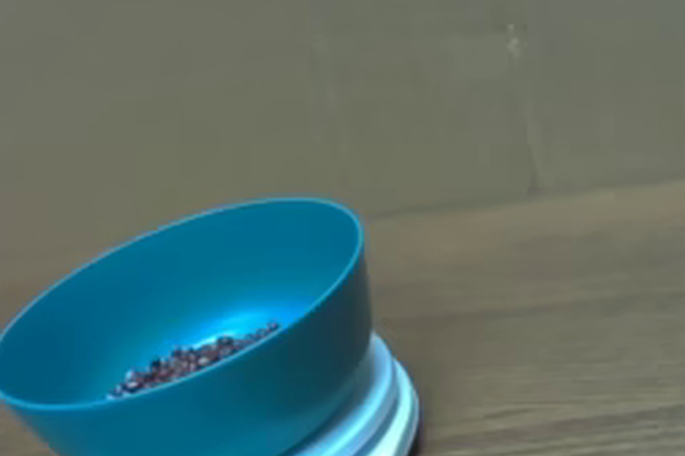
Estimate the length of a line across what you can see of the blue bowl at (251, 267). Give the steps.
True span ≈ 13.8 cm
Edges: (39, 433), (365, 270)
Span in the image = √((365 − 39)² + (433 − 270)²) = 364 px
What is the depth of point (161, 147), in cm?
71.1
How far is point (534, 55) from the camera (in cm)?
60.2
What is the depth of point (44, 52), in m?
0.692
